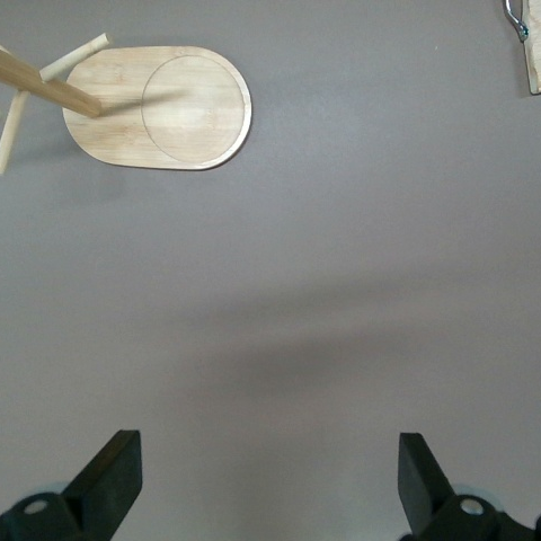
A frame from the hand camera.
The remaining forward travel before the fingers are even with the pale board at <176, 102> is 36.0 cm.
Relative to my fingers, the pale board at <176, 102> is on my left.
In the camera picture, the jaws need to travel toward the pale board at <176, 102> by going up.
